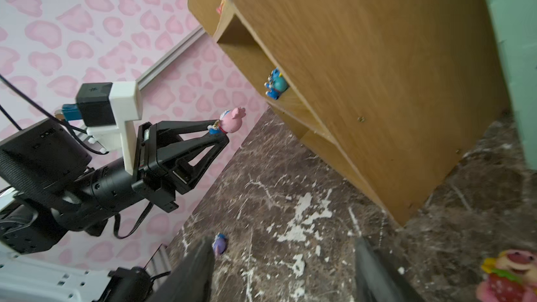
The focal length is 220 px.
claw alignment to the strawberry at (507, 289) (centimeters; positive means right and down): [17.8, 9.7]
the pink toy at (227, 124) left/right of gripper: left
